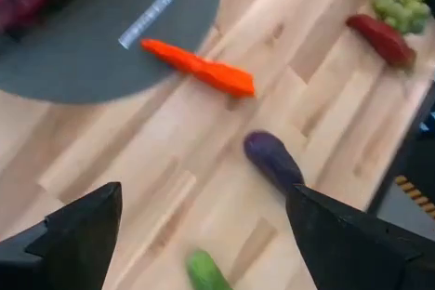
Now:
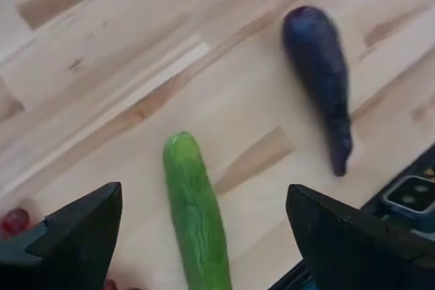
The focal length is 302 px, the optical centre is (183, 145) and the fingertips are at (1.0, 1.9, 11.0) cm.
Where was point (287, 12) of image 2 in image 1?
[243, 138]
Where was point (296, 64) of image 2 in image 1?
[260, 168]
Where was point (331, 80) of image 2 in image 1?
[287, 174]
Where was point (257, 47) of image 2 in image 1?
[229, 166]
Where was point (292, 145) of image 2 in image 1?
[275, 229]
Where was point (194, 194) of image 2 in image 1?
out of view
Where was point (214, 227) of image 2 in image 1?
out of view
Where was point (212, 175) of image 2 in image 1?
[225, 272]
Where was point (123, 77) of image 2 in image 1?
[142, 220]
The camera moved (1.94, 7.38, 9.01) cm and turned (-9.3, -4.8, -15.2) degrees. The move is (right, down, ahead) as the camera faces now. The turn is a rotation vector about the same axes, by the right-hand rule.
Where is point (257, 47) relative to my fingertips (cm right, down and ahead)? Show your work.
Match in image 1: (229, 166)
Lens distortion: small
Corrected for the turn = (229, 166) rotated by (9.3, 4.8, 15.2) degrees = (254, 132)
Disparity in y = 132 - 47 = 85 px
Pixels from centre = 132 - 145 = -13 px
Depth = (focal length × move down - pixels from centre × move ahead) / disparity = (302 × 7.38 - (-13) × 9.01) / 85 = (2228.76 - (-117.13)) / 85 = 2345.89 / 85 = 27.6 cm
Right of the camera = (x - centre x) × depth / focal length = (257 - 183) × 27.6 / 302 = 6.8 cm
Down from the camera = (y - centre y) × depth / focal length = (47 - 145) × 27.6 / 302 = -9.0 cm
Offset = (right, down, depth) - fingertips = (6.8, -9.0, 27.6) - (1.0, 1.9, 11.0) = (5.8, -10.9, 16.6) cm
Is that point where the fingertips would close? no
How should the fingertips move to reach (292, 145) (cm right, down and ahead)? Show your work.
Match in image 1: (275, 229)
Lens distortion: small
Corrected for the turn = (275, 229) rotated by (9.3, 4.8, 15.2) degrees = (280, 204)
Disparity in y = 204 - 145 = 59 px
Pixels from centre = 204 - 145 = 59 px
Depth = (focal length × move down - pixels from centre × move ahead) / disparity = (302 × 7.38 - 59 × 9.01) / 59 = (2228.76 - 531.59) / 59 = 1697.17 / 59 = 28.8 cm
Right of the camera = (x - centre x) × depth / focal length = (292 - 183) × 28.8 / 302 = 10.4 cm
Down from the camera = (y - centre y) × depth / focal length = (145 - 145) × 28.8 / 302 = 0.0 cm
Offset = (right, down, depth) - fingertips = (10.4, 0.0, 28.8) - (1.0, 1.9, 11.0) = (9.4, -1.9, 17.8) cm
Is that point where the fingertips would close? no
